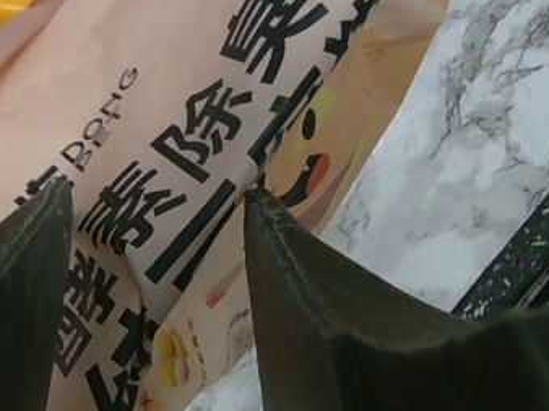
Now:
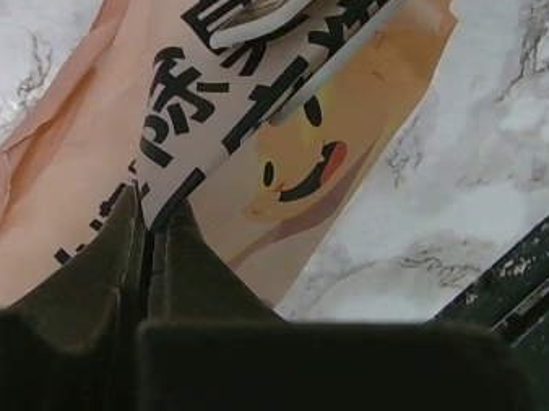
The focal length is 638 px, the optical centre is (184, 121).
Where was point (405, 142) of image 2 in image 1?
[351, 206]
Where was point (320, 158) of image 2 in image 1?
moved
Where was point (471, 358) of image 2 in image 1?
on the gripper
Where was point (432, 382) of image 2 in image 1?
on the gripper
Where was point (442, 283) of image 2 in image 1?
hidden
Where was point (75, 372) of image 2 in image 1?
on the gripper
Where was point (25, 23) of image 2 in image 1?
out of view
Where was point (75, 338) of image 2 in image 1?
on the gripper
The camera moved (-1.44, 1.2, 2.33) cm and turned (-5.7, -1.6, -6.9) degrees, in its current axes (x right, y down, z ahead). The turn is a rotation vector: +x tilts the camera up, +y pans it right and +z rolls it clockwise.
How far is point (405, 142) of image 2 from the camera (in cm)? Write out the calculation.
Same point in image 1: (351, 206)
Lens distortion: small
With the camera's turn undone = (351, 206) rotated by (5.7, 1.6, 6.9) degrees = (361, 163)
Shift in x = 361 − 405 = -44 px
Pixels from centre = 361 − 184 = 177 px
Depth = (focal length × move right − pixels from centre × move ahead) ÷ shift = (638 × (-1.44) − 177 × 2.33) ÷ (-44) = (-918.72 − 412.41) ÷ (-44) = -1331.13 ÷ (-44) = 30.3 cm
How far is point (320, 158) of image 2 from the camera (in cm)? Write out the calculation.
Same point in image 1: it moved, so can't triangulate
Depth by eye ≈ 19.7 cm
